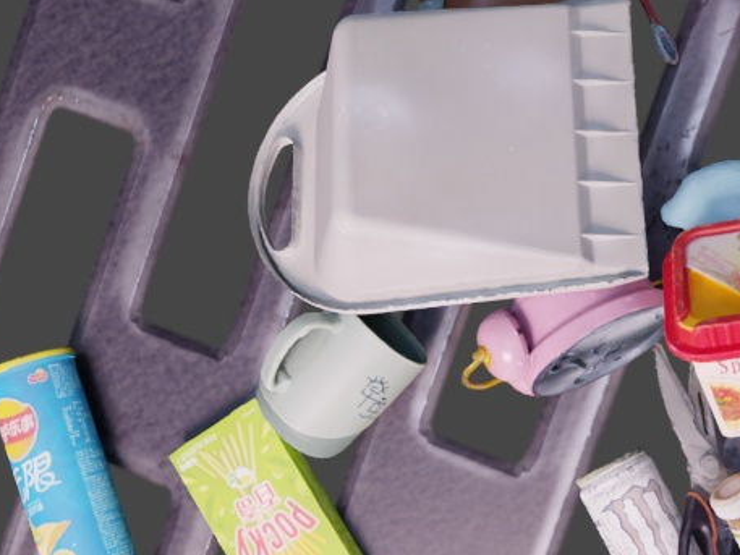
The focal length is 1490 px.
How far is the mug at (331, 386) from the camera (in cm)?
107.3
